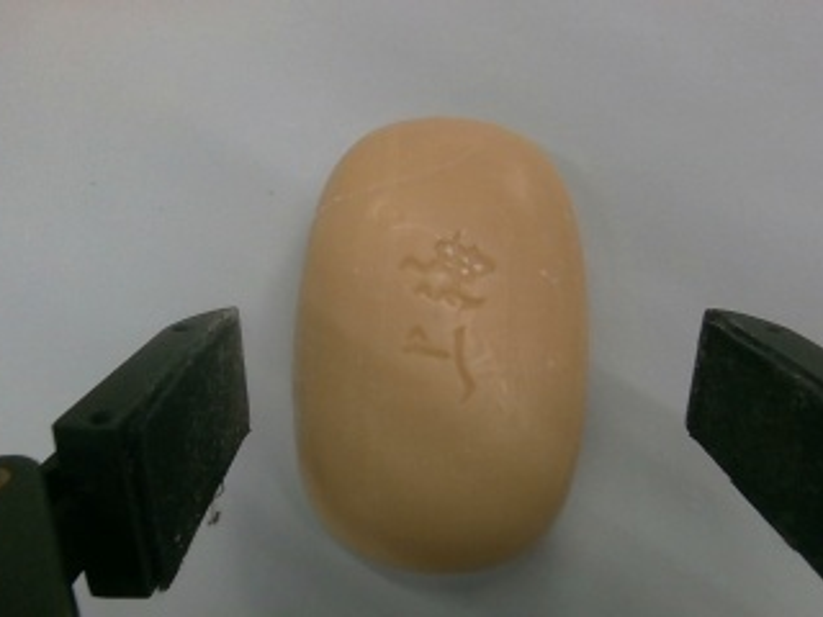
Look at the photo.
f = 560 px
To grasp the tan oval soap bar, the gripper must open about 5 cm.
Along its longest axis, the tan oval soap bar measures 9 cm.
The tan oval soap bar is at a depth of 10 cm.
